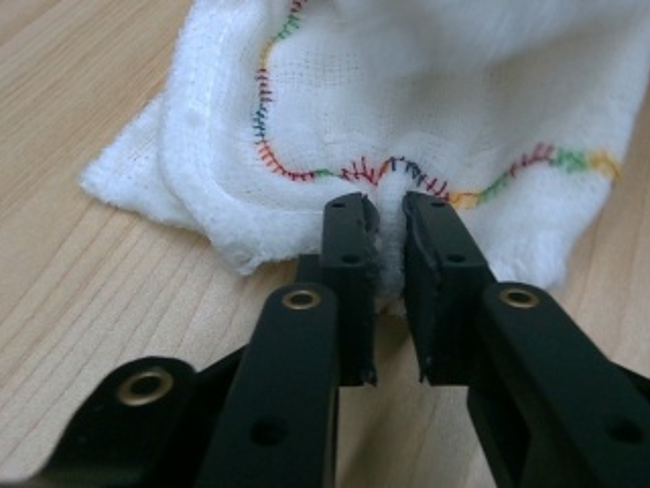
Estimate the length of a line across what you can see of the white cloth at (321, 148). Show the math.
True size ≈ 12.9 cm
Edges: (106, 148), (626, 148)
Apparent size = 626 - 106 = 520 px
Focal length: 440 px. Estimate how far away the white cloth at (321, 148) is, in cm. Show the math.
Distance from the camera = focal length · true size / apparent size = 440 · 12.9 / 520 = 10.9 cm
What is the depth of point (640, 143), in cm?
12.7
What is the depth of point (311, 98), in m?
0.109
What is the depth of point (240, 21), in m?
0.108
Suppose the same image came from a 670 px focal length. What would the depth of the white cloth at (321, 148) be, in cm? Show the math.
Distance from the camera = focal length · true size / apparent size = 670 · 12.9 / 520 = 16.6 cm
